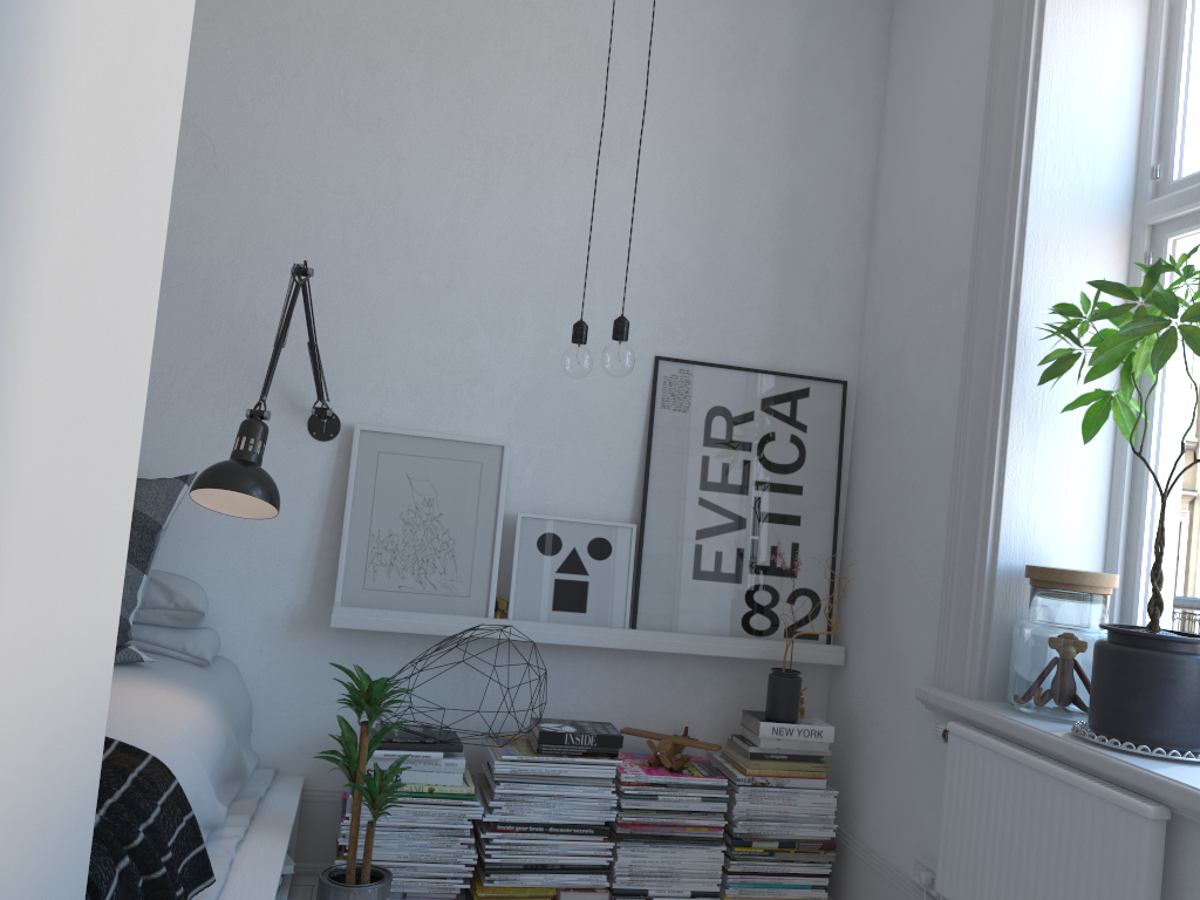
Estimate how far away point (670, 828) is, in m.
2.983
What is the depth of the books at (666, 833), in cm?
298.2
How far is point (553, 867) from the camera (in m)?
2.872
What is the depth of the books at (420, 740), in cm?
282.2
